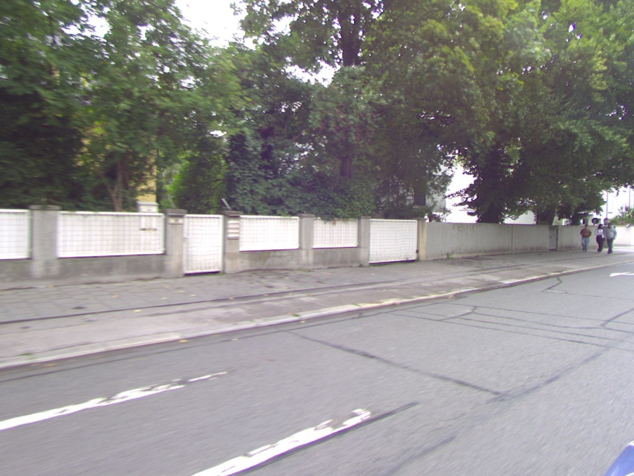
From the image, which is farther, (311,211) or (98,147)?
(311,211)

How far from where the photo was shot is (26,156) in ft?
27.5

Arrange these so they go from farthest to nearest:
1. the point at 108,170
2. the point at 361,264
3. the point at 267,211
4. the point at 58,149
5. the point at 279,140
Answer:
1. the point at 361,264
2. the point at 279,140
3. the point at 267,211
4. the point at 108,170
5. the point at 58,149

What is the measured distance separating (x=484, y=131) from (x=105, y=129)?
15765 millimetres

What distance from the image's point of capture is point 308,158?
1338cm

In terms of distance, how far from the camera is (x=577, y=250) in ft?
90.4

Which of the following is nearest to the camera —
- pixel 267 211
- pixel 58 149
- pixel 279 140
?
pixel 58 149

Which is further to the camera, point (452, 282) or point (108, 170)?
point (452, 282)

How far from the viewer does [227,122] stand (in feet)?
34.4

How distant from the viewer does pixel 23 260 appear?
8.14 metres

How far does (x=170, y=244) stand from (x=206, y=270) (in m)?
1.26

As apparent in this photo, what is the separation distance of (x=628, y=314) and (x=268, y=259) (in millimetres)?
7794

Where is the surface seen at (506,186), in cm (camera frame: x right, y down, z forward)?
(944, -251, 2344)

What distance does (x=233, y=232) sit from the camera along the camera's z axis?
11.4m

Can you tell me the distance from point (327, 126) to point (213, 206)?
4720 millimetres

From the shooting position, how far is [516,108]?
17276mm

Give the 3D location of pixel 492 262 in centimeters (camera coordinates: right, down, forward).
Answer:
(653, 88, 1766)

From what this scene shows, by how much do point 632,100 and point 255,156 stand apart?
1820 centimetres

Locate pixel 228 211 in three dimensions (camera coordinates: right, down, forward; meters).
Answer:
(-2.25, -0.65, 11.31)

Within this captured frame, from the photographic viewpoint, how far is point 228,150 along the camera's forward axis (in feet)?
39.7

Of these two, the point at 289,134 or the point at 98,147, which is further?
the point at 289,134

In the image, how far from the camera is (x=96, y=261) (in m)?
9.07

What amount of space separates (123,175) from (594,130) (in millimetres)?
17513
